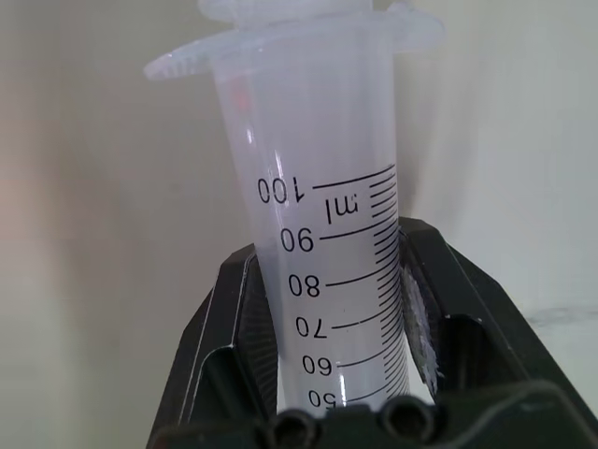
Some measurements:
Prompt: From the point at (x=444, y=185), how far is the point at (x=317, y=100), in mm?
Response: about 57 millimeters

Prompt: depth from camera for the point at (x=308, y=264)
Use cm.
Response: about 7 centimeters

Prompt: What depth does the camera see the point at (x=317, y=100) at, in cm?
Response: about 7 centimeters

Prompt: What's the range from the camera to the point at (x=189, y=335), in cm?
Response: about 7 centimeters

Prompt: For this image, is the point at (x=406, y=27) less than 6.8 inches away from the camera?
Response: yes

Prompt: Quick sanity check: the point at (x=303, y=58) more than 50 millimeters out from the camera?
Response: yes

